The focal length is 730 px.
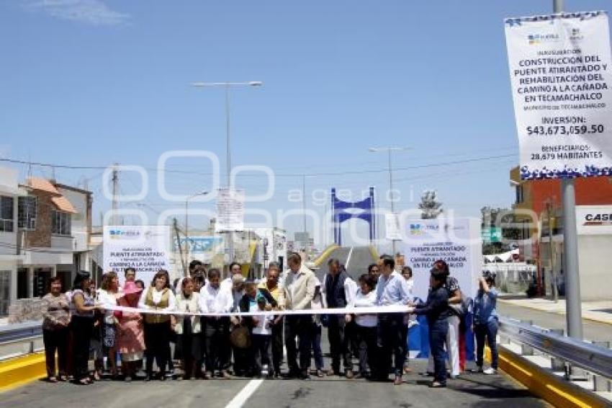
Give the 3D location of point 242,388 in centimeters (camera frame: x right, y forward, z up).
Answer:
(-95, 1097, -276)

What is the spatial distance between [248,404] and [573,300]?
15.2 ft

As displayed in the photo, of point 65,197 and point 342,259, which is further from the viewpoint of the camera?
point 342,259

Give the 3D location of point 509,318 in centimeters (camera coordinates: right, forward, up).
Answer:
(371, 1338, -210)

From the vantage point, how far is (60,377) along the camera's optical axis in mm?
11930

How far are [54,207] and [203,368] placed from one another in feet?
118

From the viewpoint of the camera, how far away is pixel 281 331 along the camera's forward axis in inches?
485

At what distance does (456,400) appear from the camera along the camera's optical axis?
980 centimetres

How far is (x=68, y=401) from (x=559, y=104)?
7.82 metres

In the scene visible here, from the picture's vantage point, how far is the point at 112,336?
12.1 m

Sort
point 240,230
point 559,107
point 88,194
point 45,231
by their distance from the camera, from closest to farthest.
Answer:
point 559,107, point 240,230, point 45,231, point 88,194

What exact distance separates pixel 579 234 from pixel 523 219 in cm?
1995

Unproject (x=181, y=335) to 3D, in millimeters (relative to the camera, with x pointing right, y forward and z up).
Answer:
(-2083, 12289, -2203)

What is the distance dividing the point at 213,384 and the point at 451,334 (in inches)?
150

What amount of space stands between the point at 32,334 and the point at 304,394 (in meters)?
5.76

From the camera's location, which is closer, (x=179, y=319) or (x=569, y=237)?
(x=569, y=237)

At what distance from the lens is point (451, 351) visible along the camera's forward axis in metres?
11.5

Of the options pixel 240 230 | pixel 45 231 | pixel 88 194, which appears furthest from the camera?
pixel 88 194

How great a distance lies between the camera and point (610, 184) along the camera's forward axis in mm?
53281

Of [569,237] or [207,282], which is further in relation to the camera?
[207,282]

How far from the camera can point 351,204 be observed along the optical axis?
262ft

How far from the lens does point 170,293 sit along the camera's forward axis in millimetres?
12102

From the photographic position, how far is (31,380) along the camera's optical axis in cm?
1202
